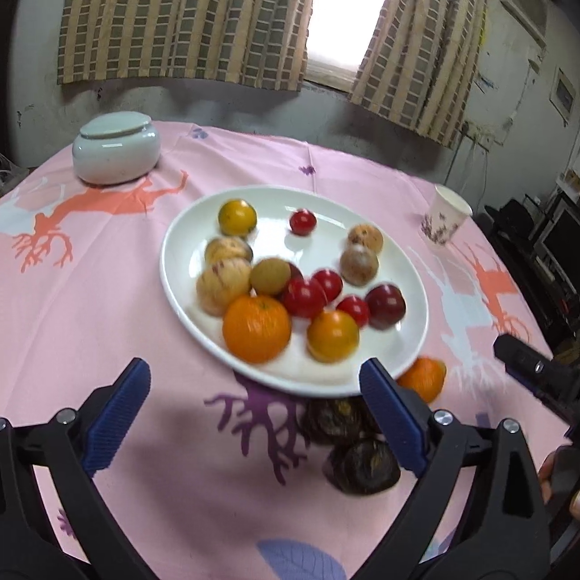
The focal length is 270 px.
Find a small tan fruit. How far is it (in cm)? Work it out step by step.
Position in the image: (222, 283)
Edges: (200, 304), (248, 262)
Span in pixels = √((248 - 200)² + (304 - 262)²) = 64 px
True span ≈ 4.6 cm
Depth = focal length × true span / span in pixels = 270 × 4.6 / 64 = 19.4 cm
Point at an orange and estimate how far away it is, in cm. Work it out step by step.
Position in the image: (257, 323)
Edges: (222, 329), (291, 329)
Span in pixels = 291 - 222 = 69 px
True span ≈ 4.5 cm
Depth = focal length × true span / span in pixels = 270 × 4.5 / 69 = 17.6 cm
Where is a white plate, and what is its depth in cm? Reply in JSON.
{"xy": [294, 373], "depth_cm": 18.7}
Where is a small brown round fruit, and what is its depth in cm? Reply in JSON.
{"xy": [359, 263], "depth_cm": 25.3}
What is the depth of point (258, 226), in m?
0.30
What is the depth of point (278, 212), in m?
0.32
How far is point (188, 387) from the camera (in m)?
0.18
